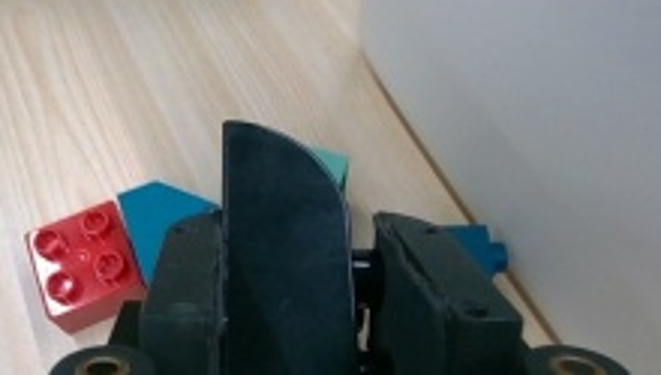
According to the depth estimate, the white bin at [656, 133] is 0.13 m from the camera.
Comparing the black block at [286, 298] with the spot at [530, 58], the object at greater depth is the spot at [530, 58].
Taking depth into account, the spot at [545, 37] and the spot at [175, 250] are 0.09 m apart.
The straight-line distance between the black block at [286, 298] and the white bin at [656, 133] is 0.07 m.
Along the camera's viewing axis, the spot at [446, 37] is 0.18 m out.
